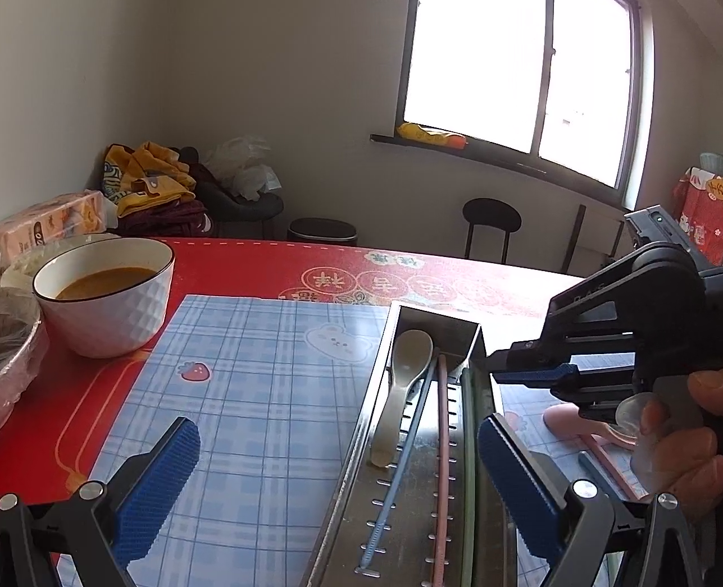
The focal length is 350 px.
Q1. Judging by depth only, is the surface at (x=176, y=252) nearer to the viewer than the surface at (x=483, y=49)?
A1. yes

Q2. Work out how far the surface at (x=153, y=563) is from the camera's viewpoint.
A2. It's about 11.4cm away.

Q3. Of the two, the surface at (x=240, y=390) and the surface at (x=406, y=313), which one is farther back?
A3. The surface at (x=406, y=313) is the more distant one.

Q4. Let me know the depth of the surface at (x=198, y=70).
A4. About 94.9cm from the camera.

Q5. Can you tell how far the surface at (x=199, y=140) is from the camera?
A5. Maybe 106.2cm.

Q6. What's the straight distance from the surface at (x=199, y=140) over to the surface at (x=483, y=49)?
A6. About 122.4cm apart.

